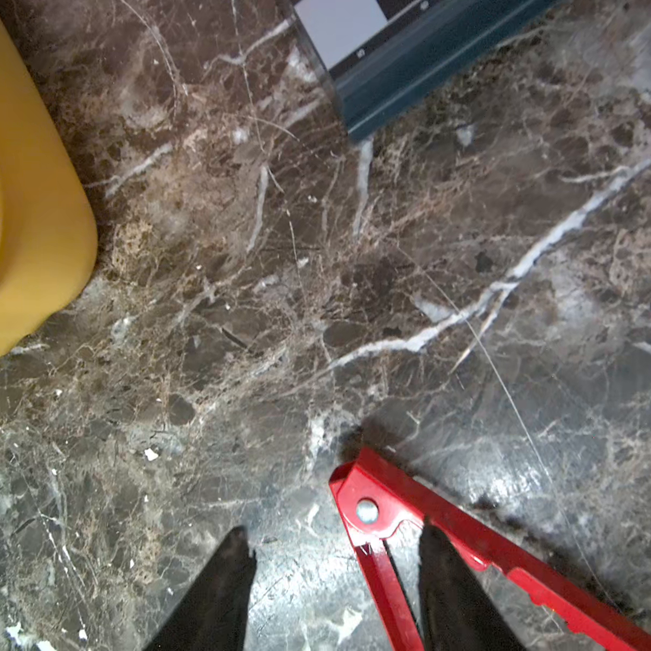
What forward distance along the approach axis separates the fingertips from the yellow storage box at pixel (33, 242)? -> 8.9 cm
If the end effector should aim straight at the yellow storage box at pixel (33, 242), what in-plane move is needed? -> 12.6 cm left / 5.2 cm up
